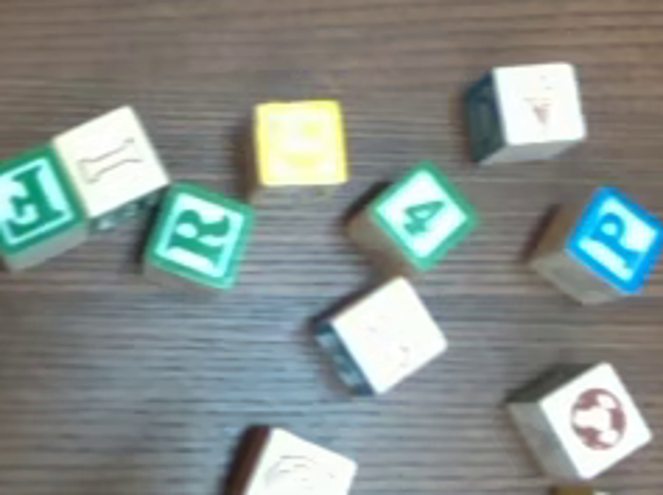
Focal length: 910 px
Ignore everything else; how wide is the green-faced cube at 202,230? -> Probably around 0.030 metres.
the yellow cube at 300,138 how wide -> 0.031 metres
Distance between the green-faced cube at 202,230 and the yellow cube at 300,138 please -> It comes to 0.047 metres.
